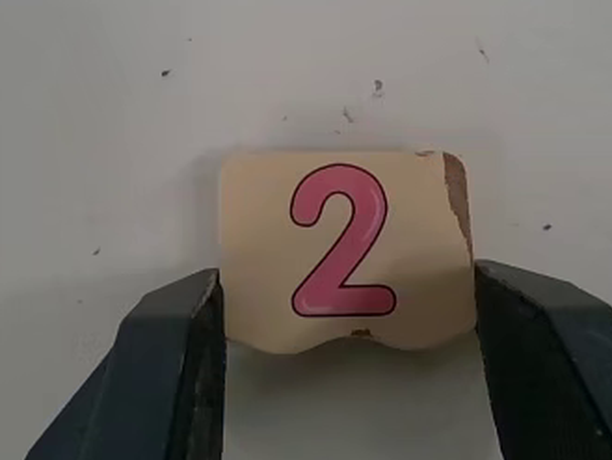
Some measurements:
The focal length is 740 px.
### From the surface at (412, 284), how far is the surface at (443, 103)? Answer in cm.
3.2

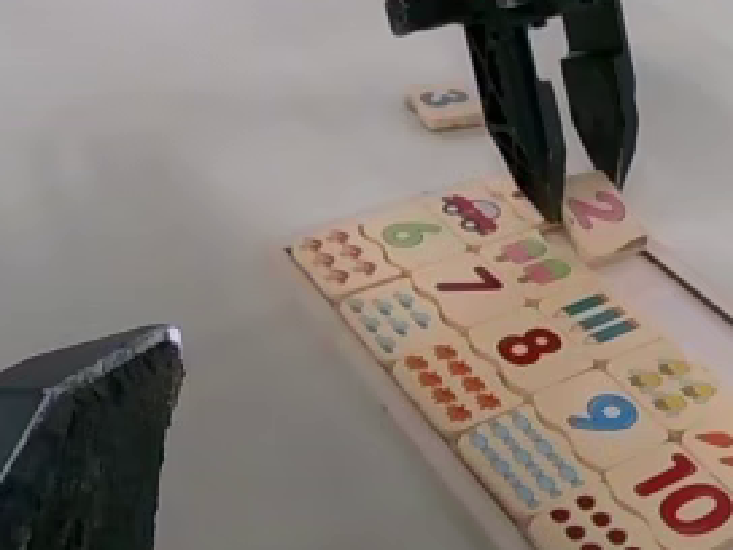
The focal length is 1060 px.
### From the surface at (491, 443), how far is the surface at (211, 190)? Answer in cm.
17.3

